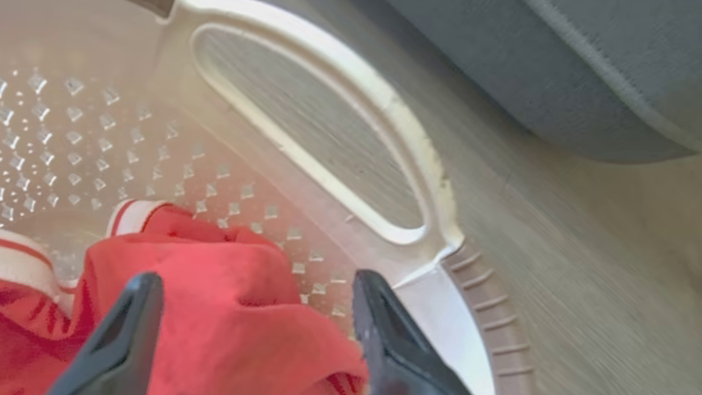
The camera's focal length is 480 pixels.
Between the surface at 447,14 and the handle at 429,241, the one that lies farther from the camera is the surface at 447,14.
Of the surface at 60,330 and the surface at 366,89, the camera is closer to the surface at 366,89.
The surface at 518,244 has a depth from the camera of forty-three centimetres.
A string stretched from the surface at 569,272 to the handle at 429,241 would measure thirty-four centimetres.
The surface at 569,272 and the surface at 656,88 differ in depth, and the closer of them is the surface at 656,88.
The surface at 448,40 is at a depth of thirty-six centimetres.
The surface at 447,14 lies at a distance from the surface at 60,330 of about thirty centimetres.
